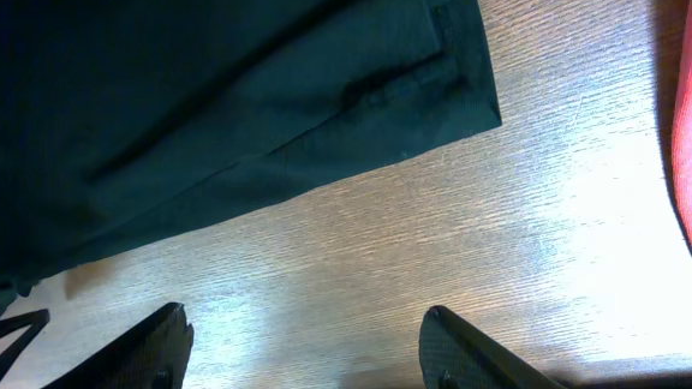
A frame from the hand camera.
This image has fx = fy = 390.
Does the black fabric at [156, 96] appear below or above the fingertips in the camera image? In the camera image, the black fabric at [156, 96] is above the fingertips.
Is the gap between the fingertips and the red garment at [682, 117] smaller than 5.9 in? no
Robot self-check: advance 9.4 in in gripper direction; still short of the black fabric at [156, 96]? no
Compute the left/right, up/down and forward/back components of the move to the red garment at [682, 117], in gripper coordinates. In the gripper's own frame, the offset from the fingertips to the red garment at [682, 117] is 7.1 in right, 0.9 in up and 4.3 in forward.
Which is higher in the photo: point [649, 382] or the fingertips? The fingertips are higher in the photo.
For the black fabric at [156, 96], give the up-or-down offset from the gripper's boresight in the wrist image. In the gripper frame, the vertical correction needed to align with the black fabric at [156, 96] is 0.6 in up.
